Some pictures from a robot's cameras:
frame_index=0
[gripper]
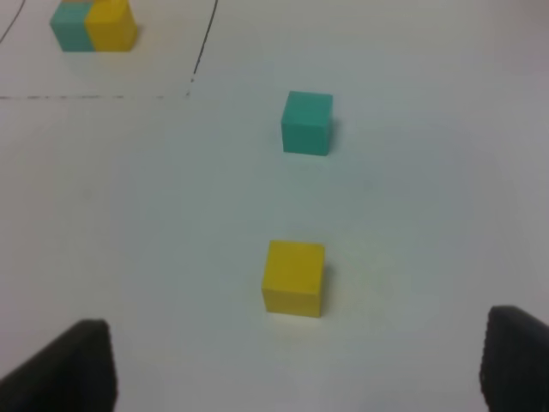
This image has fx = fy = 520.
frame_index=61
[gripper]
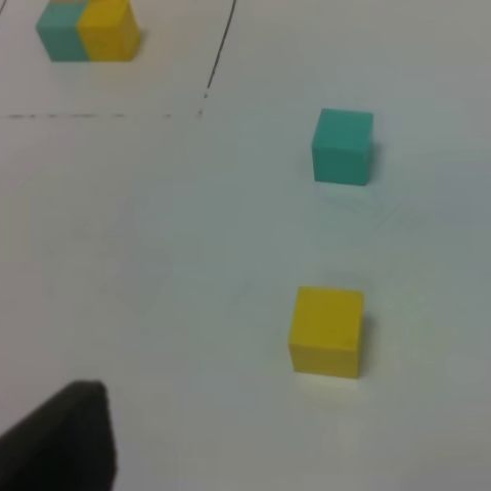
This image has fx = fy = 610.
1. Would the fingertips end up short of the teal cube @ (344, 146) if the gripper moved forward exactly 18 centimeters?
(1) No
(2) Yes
(2) Yes
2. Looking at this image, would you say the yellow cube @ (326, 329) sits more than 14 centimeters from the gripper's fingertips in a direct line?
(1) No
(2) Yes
(2) Yes
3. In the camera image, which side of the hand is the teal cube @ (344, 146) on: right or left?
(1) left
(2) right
(2) right
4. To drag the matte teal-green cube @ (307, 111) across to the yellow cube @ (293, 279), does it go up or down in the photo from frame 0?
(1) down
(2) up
(1) down
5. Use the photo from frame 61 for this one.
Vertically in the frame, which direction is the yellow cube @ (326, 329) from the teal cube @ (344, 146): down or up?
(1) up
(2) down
(2) down
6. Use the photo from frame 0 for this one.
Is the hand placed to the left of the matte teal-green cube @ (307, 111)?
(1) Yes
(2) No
(1) Yes
